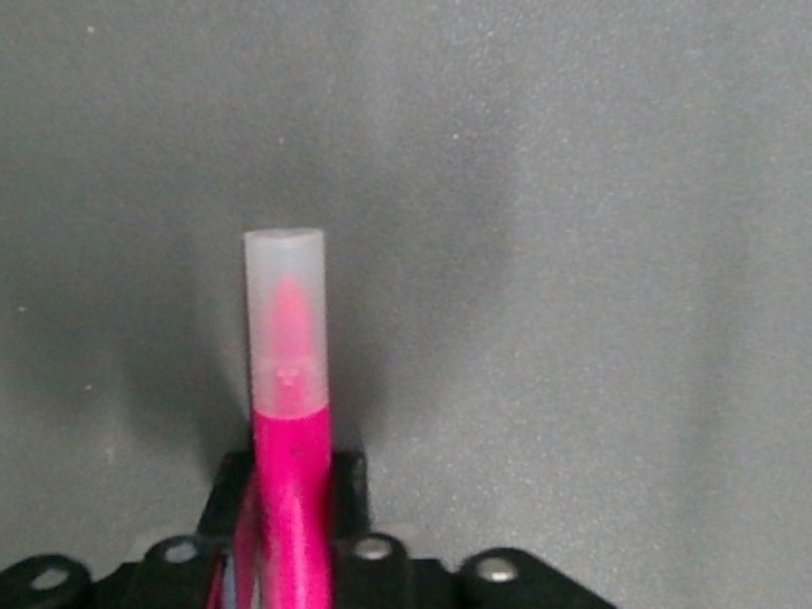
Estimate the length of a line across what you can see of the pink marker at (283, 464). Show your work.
Real size ≈ 1.5 cm
Opposite edges: (257, 466), (330, 463)
Apparent size = √((330 − 257)² + (466 − 463)²) = 73 px
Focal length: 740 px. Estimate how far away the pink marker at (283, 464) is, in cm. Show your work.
Depth = focal length × real size ÷ apparent size = 740 × 1.5 ÷ 73 = 15.2 cm
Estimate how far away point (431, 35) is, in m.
0.143
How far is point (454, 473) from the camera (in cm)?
15.7
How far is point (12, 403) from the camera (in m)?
0.157
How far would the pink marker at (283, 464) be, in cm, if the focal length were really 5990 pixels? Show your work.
Depth = focal length × real size ÷ apparent size = 5990 × 1.5 ÷ 73 = 123.1 cm
